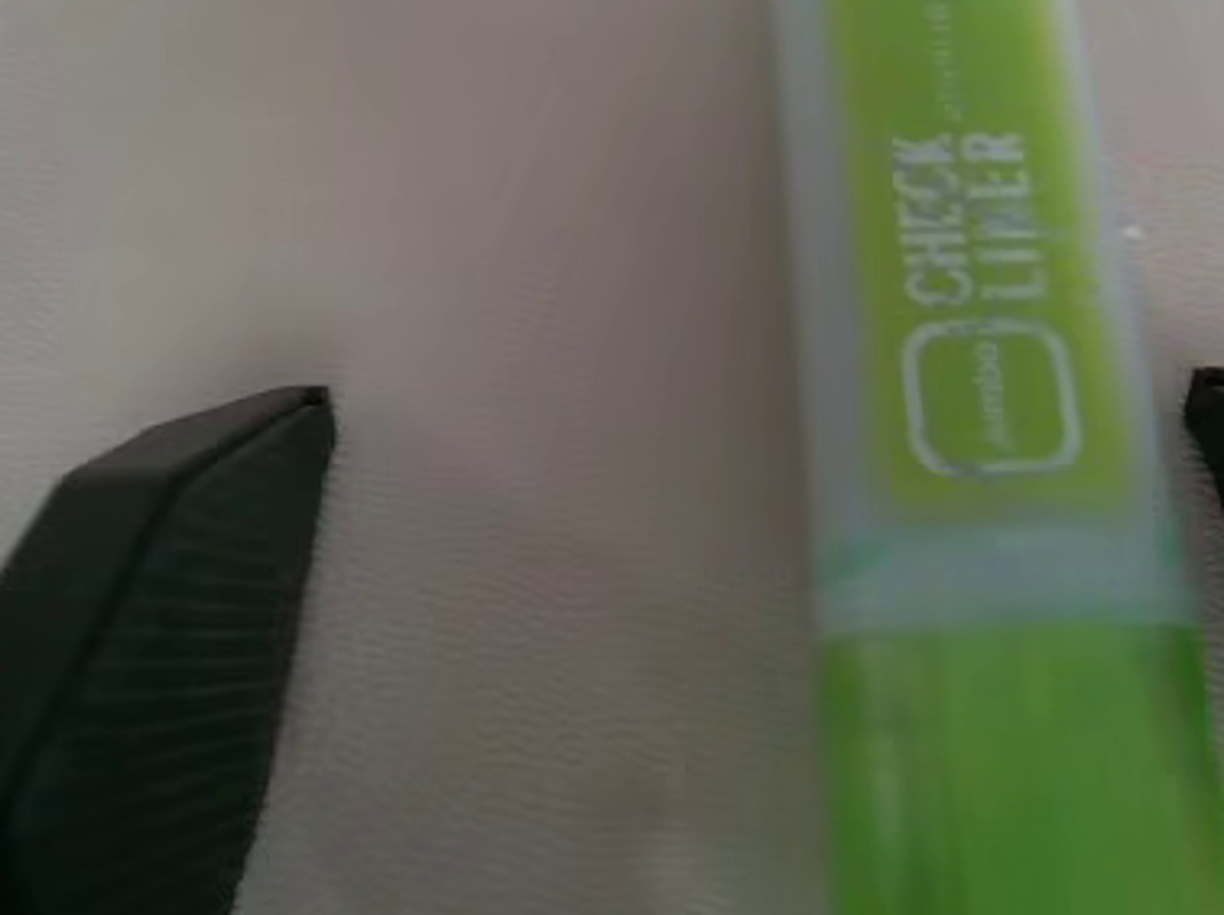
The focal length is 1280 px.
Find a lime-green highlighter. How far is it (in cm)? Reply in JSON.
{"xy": [1043, 906], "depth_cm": 7.4}
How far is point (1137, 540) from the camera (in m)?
0.085
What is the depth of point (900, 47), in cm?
10.0
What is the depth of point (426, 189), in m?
0.111
